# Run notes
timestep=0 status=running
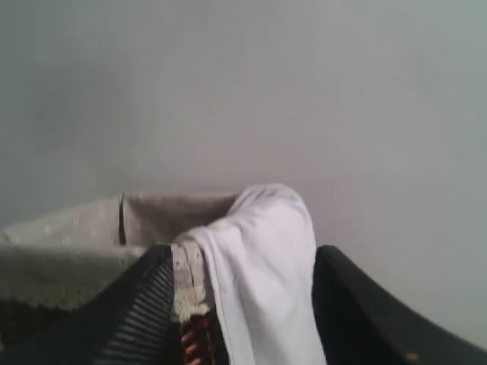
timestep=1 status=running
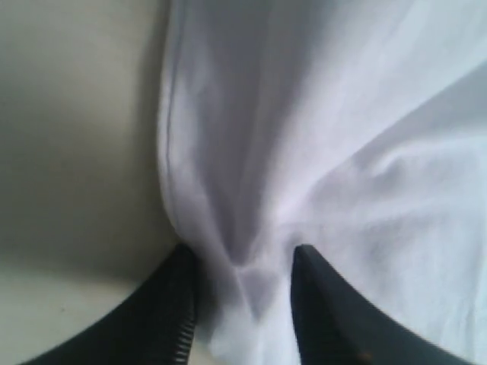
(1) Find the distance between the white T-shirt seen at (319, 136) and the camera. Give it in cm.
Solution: Approximately 10.7 centimetres.
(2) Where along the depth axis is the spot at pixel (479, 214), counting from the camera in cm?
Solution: Approximately 14.3 centimetres.
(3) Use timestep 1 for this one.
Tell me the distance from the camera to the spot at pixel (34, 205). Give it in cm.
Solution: Approximately 10.0 centimetres.
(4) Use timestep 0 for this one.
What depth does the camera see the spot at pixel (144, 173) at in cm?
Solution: Approximately 73.8 centimetres.
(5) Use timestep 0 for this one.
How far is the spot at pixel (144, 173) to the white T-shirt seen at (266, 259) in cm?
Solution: Approximately 45.2 centimetres.
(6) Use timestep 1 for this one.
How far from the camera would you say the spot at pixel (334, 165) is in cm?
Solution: Approximately 11.5 centimetres.
